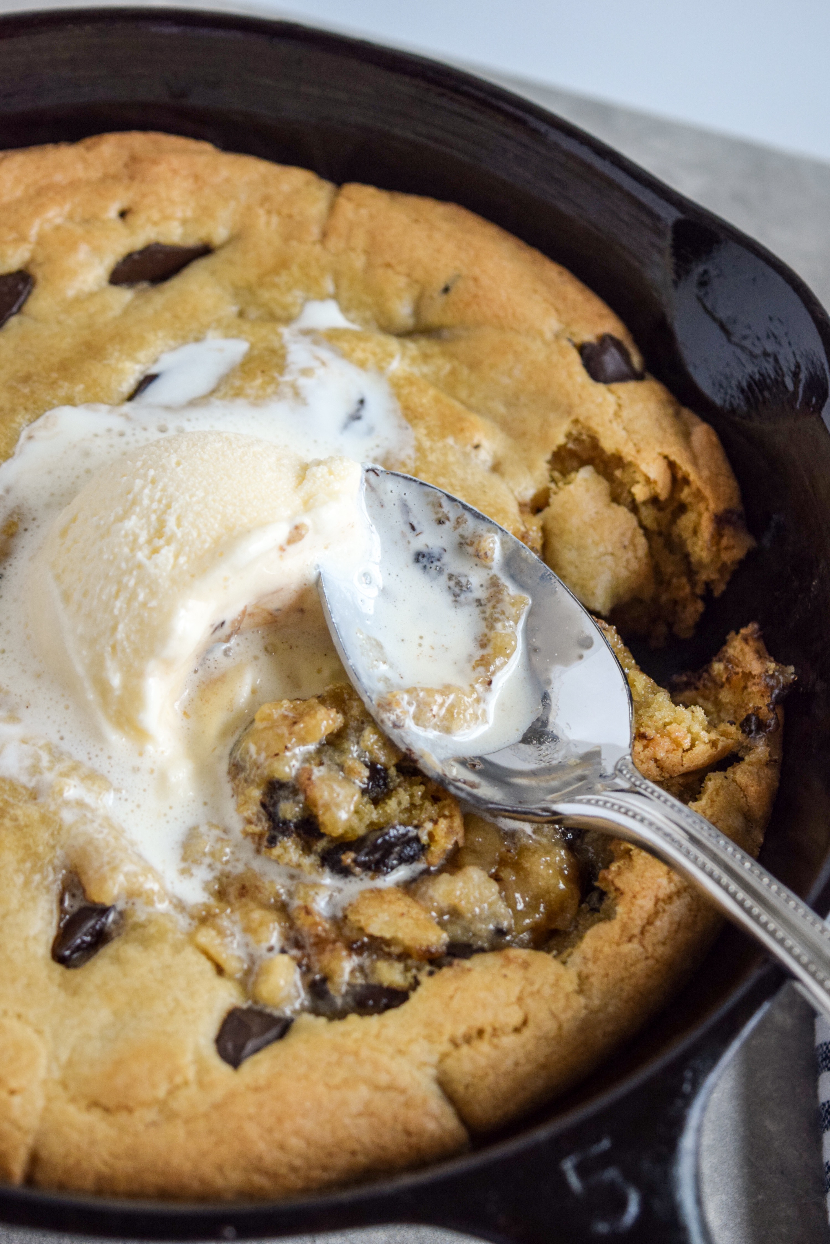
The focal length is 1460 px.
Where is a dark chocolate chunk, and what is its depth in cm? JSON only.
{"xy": [375, 851], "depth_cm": 20.5}
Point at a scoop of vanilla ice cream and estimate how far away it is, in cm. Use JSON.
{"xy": [178, 566], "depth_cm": 20.7}
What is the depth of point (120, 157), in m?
0.267
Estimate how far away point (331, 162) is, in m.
0.276
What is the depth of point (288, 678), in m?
0.218
